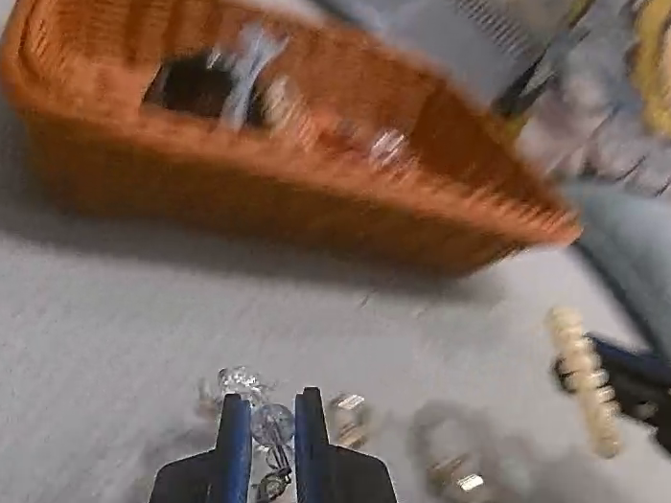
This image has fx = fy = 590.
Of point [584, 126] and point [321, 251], point [584, 126] is higher.
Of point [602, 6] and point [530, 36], point [602, 6] is higher.
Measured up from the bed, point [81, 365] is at 0 inches.
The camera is 6 inches above the bed.
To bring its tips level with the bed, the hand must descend 2 inches.
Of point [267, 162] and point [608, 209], point [608, 209] is lower.
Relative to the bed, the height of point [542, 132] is 2 inches.
